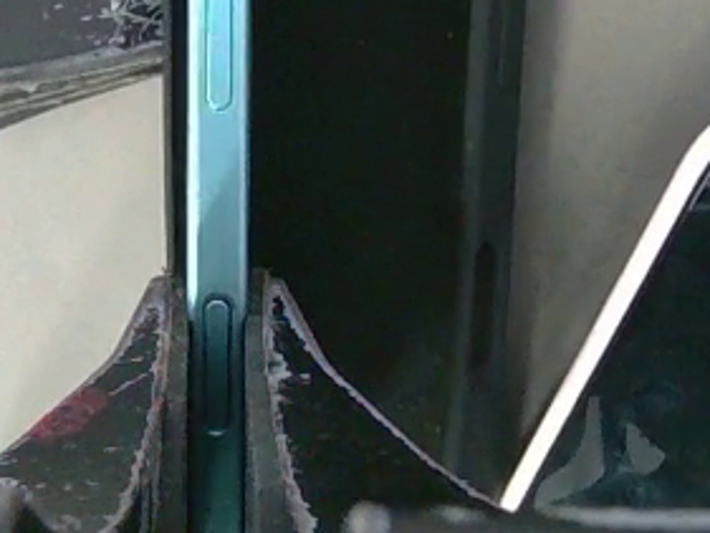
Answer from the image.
**Tell which is farther away: the surface at (408, 423) or the light blue phone at pixel (218, 130).**
surface at (408, 423)

**Depth order question: does the surface at (483, 281) come after the surface at (49, 354) going away from the camera? (yes/no)**
No

**whats closer to the camera the surface at (79, 400) or the surface at (6, 157)**
surface at (79, 400)

**How do the surface at (243, 160) and the surface at (72, 64) compare, which is closer to the camera?**
surface at (243, 160)

